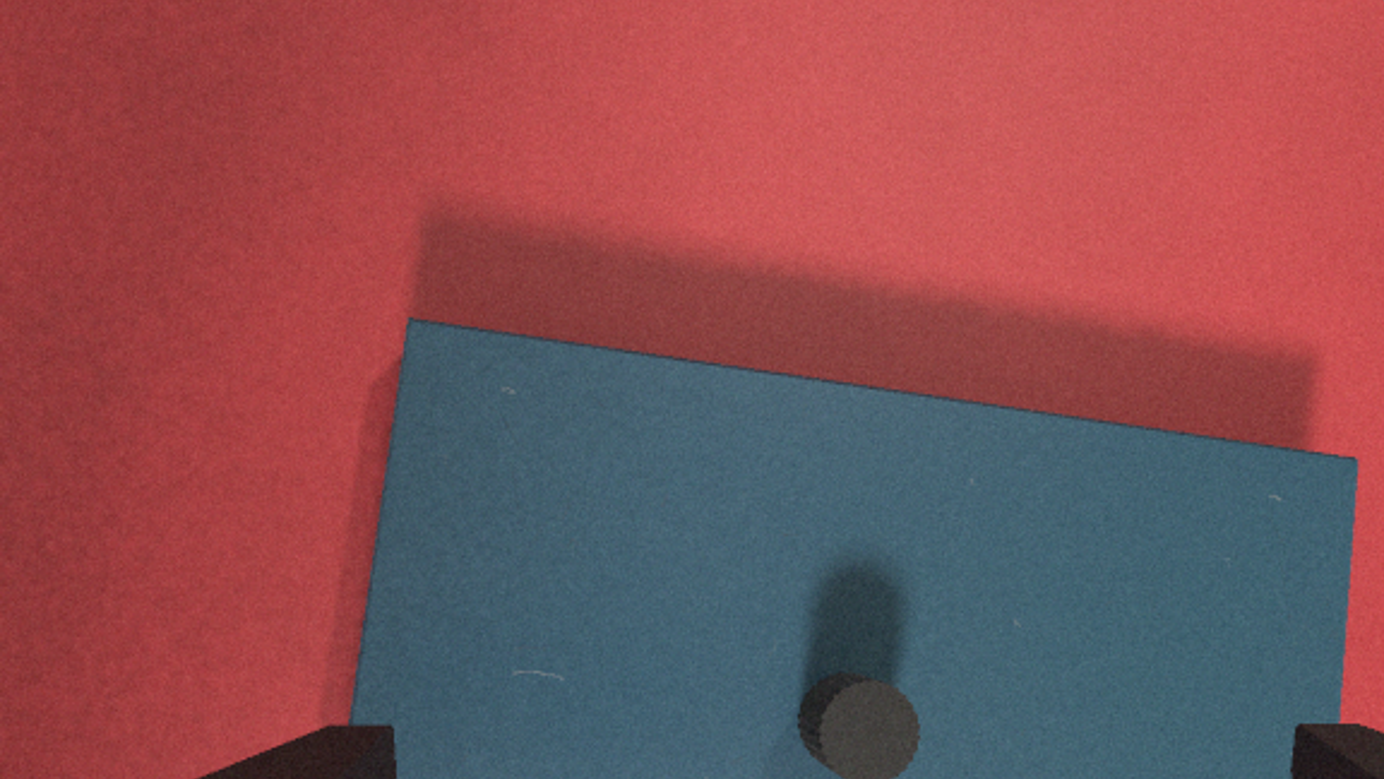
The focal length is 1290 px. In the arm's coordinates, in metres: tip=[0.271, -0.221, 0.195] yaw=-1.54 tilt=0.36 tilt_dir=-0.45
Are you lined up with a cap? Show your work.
Cap: at (858, 727)
Going straight down, the gripper lands at: (716, 675)
Error right in the picture ≈ 0.022 m
Error up in the picture ≈ -0.008 m
Picture right, in the arm's axes = (cos(yaw), sin(yaw)) = (cos(-1.54), sin(-1.54)) = (0.031, -1.000)
Picture up, in the arm's axes = (-sin(yaw), cos(yaw)) = (1.000, 0.031)
Move = error right × picture right + error up × picture up = 0.022 × (0.031, -1.000) + (-0.008) × (1.000, 0.031) = (-0.007, -0.022) m
New position = tip + move = (0.271, -0.221) + (-0.007, -0.022) = (0.264, -0.243) m
Length of the move = √((-0.007)² + (-0.022)²) = 0.023 m
Lined up (within 0.02 m)? 0.023 ≥ 0.02, so no
